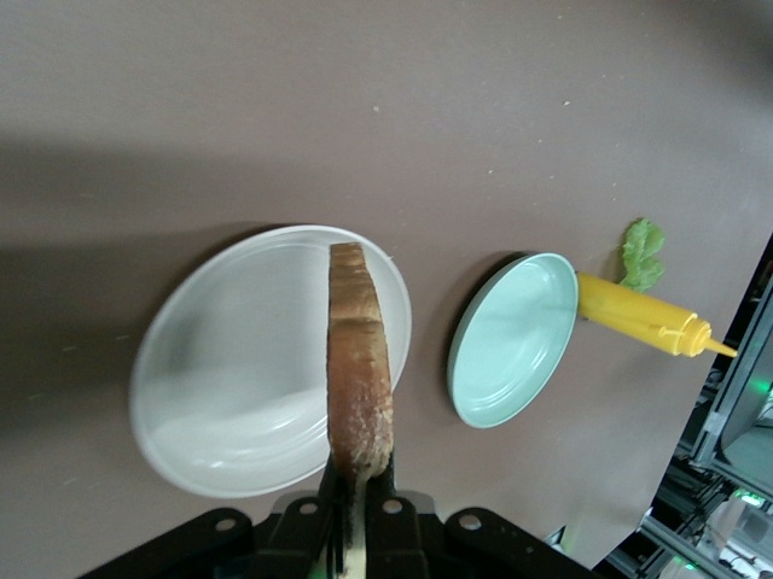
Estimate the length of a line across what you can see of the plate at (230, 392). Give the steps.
Real size ≈ 20.0 cm
Edges: (162, 474), (371, 241)
Size in pixels = sqrt((371 - 162)^2 + (474 - 241)^2) = 313 px
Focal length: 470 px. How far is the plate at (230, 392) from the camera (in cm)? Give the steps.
Distance from the camera = focal length * real size / size in pixels = 470 * 20.0 / 313 = 30.0 cm
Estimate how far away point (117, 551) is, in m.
0.312
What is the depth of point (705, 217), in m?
0.804
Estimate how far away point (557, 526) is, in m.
0.889
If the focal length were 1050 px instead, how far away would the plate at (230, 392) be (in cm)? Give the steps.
Distance from the camera = focal length * real size / size in pixels = 1050 * 20.0 / 313 = 67.1 cm
